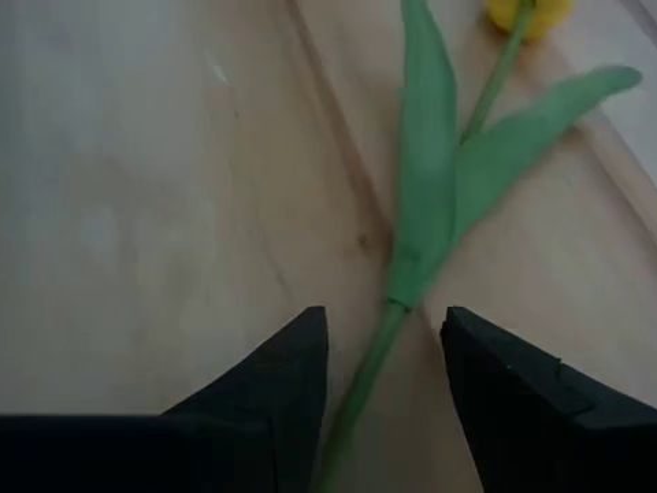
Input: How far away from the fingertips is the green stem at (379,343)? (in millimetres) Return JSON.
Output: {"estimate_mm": 5}
